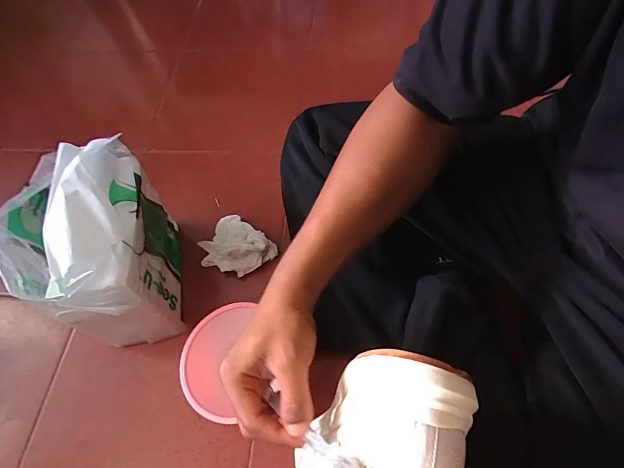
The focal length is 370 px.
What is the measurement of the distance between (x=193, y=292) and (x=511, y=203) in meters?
0.454

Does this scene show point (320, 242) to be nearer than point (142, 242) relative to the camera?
Yes

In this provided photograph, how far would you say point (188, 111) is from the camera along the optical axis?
4.386ft

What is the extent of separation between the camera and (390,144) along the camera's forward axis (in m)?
0.314

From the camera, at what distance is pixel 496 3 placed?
0.234 metres

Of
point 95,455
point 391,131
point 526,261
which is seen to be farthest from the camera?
point 95,455

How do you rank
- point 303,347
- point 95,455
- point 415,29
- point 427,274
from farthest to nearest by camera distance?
point 415,29, point 95,455, point 427,274, point 303,347

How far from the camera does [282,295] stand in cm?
30.8

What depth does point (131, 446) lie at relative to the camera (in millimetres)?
493

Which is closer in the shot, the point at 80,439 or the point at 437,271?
the point at 437,271

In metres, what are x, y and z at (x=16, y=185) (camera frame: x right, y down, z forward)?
(-0.591, -0.098, 0.770)

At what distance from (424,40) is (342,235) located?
0.542 ft

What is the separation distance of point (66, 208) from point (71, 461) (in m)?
0.335

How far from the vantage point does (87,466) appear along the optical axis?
0.484 metres

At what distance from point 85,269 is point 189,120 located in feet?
3.684

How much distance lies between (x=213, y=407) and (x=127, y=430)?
0.157m

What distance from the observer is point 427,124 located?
12.23 inches

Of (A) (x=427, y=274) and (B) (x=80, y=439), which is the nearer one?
(A) (x=427, y=274)

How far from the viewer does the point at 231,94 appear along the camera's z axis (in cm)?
140.4

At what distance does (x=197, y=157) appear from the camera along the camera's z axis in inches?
29.04

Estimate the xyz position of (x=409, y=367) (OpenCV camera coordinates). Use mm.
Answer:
(63, 87, 239)

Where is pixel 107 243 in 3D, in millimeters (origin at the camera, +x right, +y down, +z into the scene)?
(-214, 10, 399)

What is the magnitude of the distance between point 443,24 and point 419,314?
0.930 ft
